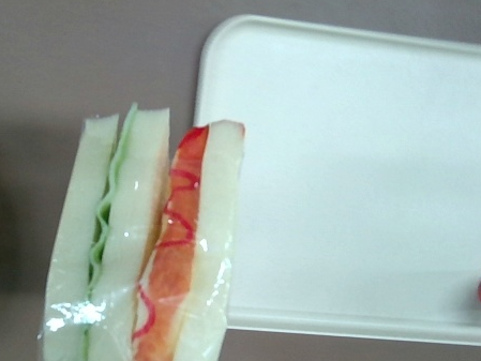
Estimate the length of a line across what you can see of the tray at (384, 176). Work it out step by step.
True size ~ 27.4 cm
Edge pixels: (353, 335), (374, 33)
Size in the image = sqrt((374 - 353)**2 + (335 - 33)**2) = 303 px
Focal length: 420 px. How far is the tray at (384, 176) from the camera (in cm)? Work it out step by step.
Depth = focal length * true size / size in the image = 420 * 27.4 / 303 = 38.0 cm
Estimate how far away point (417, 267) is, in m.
0.389
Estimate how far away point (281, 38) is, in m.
0.313
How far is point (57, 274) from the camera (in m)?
0.128
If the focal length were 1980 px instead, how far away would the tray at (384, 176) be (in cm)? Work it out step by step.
Depth = focal length * true size / size in the image = 1980 * 27.4 / 303 = 179.0 cm
